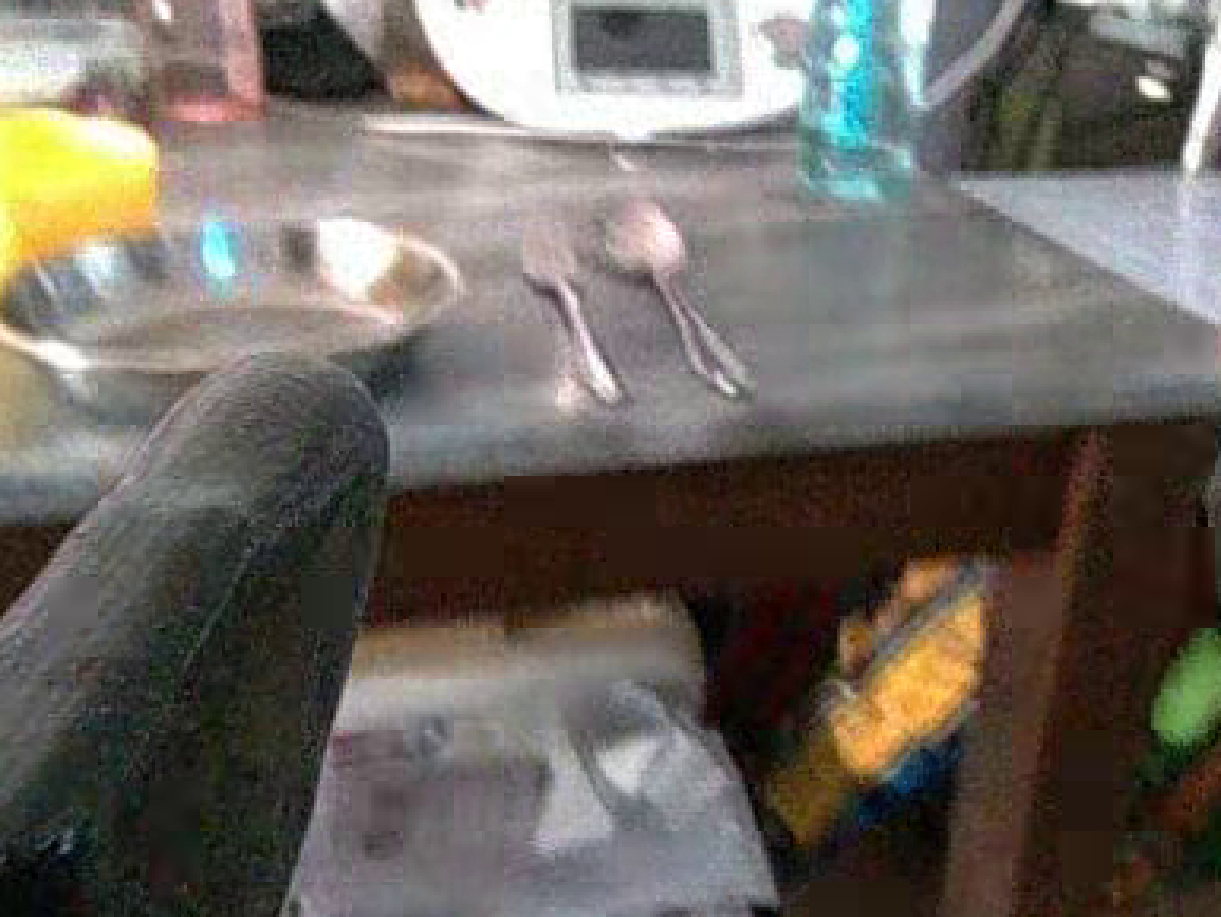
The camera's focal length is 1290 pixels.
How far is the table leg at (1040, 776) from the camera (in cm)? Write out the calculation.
Real size ≈ 8.0 cm
Edges: (966, 763), (1128, 792)
Size in pixels = √((1128 − 966)² + (792 − 763)²) = 165 px
Distance from the camera = focal length × real size ÷ size in pixels = 1290 × 8.0 ÷ 165 = 62.5 cm
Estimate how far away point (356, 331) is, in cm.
49.5
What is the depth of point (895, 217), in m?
0.710
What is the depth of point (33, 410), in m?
0.433
